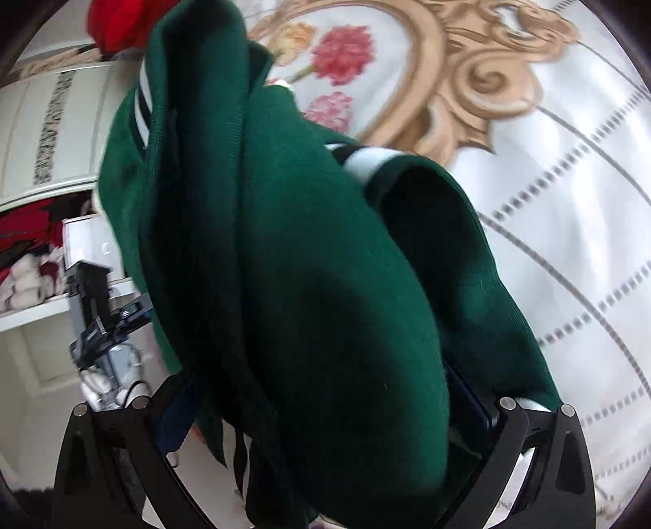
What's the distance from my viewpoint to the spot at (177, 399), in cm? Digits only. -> 7.1
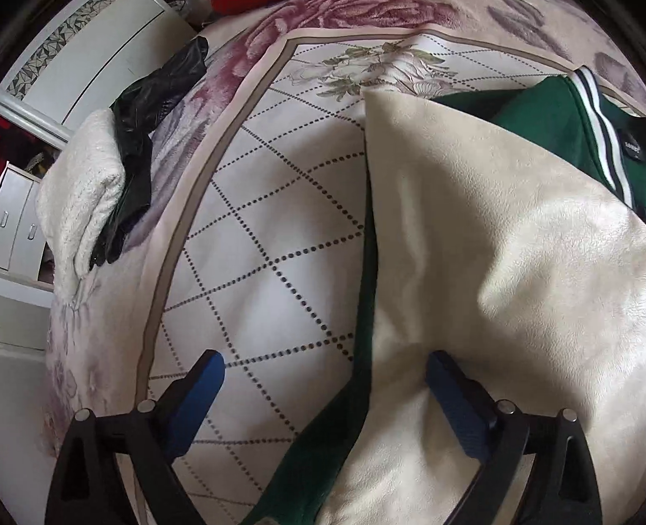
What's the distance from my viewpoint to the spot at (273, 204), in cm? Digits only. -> 18.0
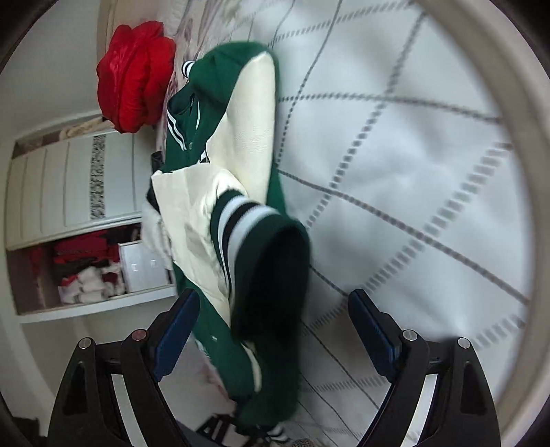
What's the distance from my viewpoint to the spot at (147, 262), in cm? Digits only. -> 168.2
